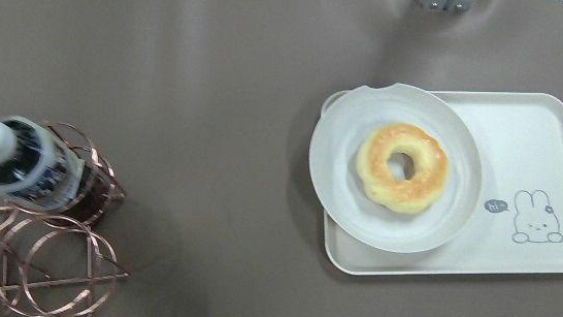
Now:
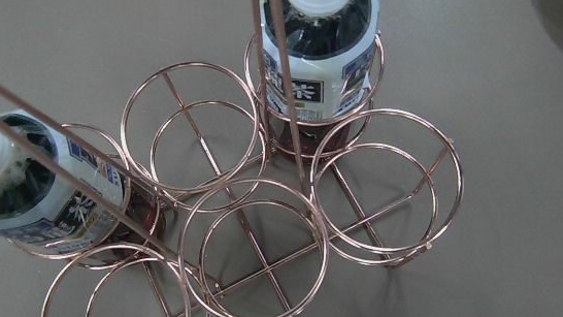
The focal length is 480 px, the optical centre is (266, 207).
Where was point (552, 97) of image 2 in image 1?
[268, 238]
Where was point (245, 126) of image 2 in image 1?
hidden
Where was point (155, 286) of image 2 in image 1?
out of view
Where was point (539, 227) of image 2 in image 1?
out of view
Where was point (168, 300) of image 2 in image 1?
out of view
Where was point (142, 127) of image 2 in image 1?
out of view
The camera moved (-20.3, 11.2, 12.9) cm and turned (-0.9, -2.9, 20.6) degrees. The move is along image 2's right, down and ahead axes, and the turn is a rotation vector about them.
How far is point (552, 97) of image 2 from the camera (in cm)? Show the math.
Same point in image 1: (268, 238)
Lens distortion: small
Without the rotation = (268, 238) rotated by (0.9, 2.9, -20.6) degrees = (301, 224)
Shift in x = 301 − 552 = -251 px
Pixels from centre = 301 − 266 = 35 px
Depth = (focal length × move right − pixels from centre × move ahead) ÷ shift = (480 × (-20.3) − 35 × 12.9) ÷ (-251) = (-9744 − 451.5) ÷ (-251) = -10195.5 ÷ (-251) = 40.6 cm
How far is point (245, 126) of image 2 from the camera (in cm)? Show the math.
Same point in image 1: hidden, so can't triangulate
Depth ≈ 42.2 cm
